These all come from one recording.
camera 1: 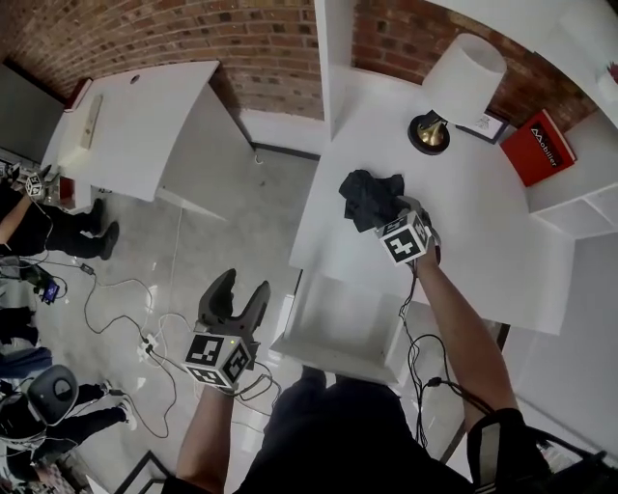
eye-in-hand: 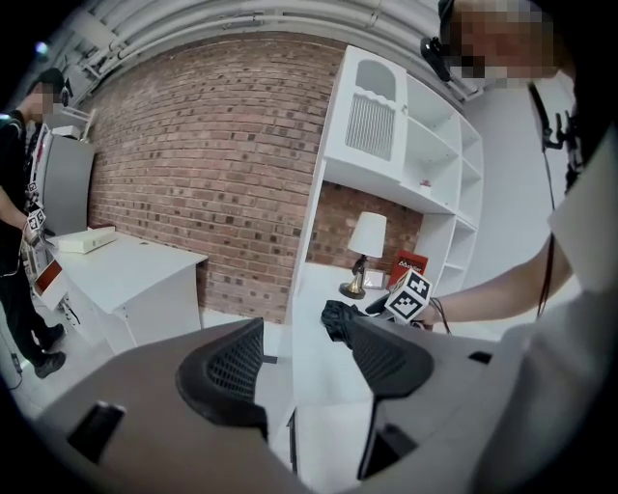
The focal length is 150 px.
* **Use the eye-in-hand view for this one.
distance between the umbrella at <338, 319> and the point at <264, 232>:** 59 cm
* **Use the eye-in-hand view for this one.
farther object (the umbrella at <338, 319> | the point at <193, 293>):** the point at <193, 293>
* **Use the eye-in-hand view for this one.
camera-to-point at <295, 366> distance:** 26 cm
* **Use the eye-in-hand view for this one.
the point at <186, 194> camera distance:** 69 cm
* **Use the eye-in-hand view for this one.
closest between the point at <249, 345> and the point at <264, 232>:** the point at <249, 345>
